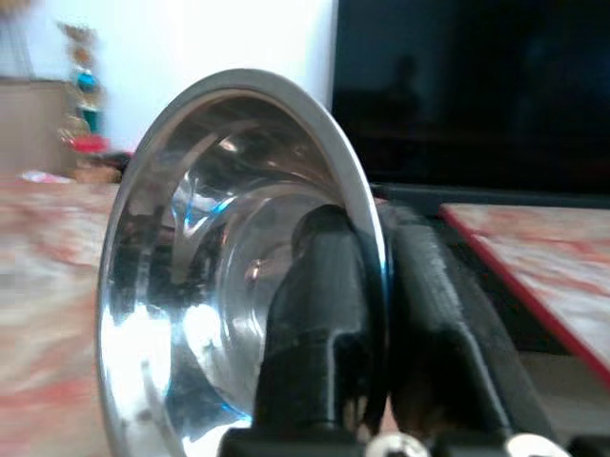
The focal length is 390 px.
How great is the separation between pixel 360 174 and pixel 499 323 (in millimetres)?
38

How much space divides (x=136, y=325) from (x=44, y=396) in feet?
0.516

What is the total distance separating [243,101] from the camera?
0.368 feet

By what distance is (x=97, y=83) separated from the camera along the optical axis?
1.265 meters

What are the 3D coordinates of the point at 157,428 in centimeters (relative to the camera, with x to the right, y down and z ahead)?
(-5.6, 7.9, 14.7)

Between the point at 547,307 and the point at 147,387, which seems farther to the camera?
the point at 547,307

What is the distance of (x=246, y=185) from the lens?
15.0 centimetres

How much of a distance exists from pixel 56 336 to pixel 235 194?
26.3 centimetres

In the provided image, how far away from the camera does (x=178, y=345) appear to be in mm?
163

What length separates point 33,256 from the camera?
1.461 ft

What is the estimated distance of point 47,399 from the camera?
0.255 metres

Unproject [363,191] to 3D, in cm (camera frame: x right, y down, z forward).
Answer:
(1.2, -0.7, 7.5)

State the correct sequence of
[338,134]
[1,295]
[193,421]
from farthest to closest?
[1,295]
[193,421]
[338,134]

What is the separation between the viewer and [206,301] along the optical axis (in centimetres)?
16.3

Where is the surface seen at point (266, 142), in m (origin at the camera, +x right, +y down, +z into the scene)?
(-0.012, -0.029, 0.132)

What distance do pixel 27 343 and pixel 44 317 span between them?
0.114ft

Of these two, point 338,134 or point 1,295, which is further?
point 1,295

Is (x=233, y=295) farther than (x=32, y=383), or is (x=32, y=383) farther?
(x=32, y=383)

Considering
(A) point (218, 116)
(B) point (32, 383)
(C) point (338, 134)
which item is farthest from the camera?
(B) point (32, 383)

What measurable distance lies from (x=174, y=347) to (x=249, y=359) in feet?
0.116

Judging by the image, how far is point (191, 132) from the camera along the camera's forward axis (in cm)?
13.5

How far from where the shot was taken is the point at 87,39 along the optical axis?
47.83 inches

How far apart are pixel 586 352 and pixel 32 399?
439 millimetres
